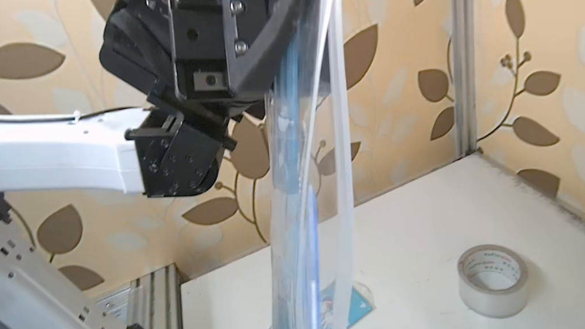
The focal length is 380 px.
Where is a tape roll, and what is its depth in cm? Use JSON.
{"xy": [491, 268], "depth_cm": 60.8}
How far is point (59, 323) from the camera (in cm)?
39.9
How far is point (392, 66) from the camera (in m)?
0.839
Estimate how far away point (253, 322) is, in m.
0.655
